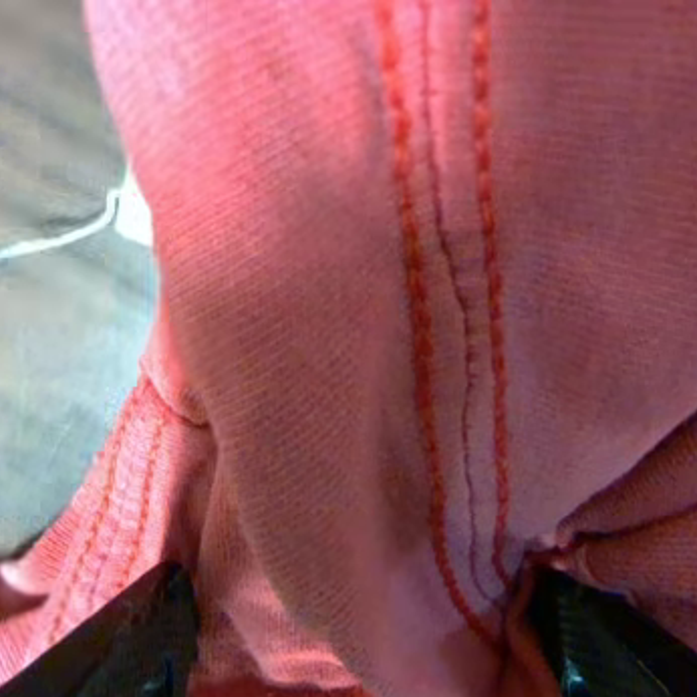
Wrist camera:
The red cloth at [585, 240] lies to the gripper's right.
